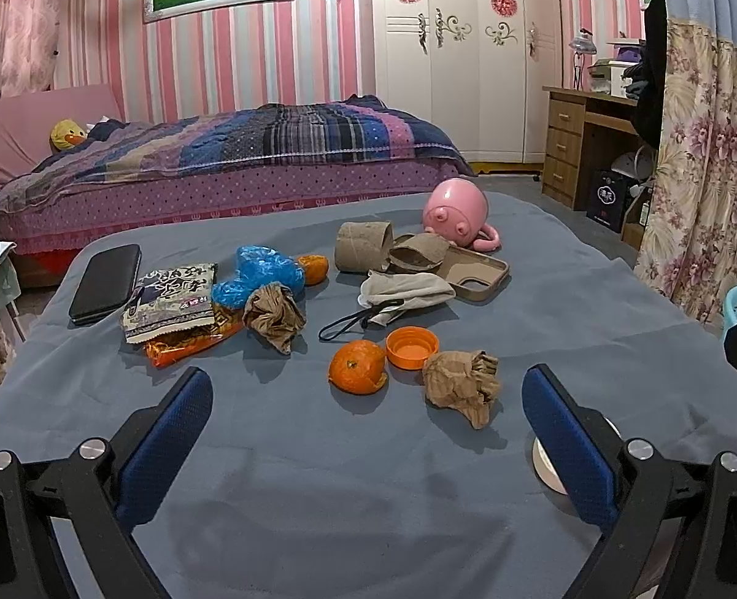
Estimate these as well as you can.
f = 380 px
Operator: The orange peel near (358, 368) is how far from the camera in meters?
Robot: 0.260 m
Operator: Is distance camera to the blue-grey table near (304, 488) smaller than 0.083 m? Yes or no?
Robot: no
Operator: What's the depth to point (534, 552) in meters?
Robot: 0.157 m
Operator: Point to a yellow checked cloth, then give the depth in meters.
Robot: no yellow checked cloth in this image
